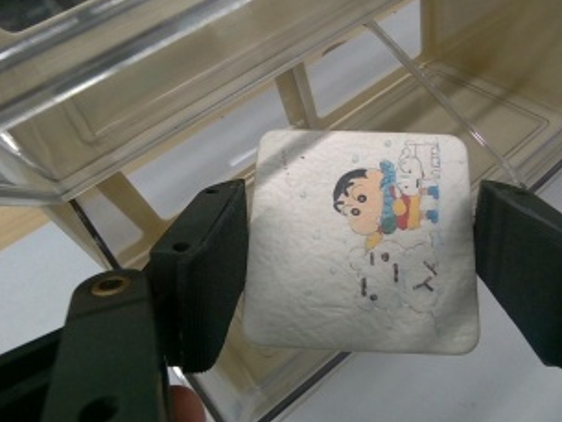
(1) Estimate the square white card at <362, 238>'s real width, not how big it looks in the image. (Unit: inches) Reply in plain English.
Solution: Looks like 2.0 inches.
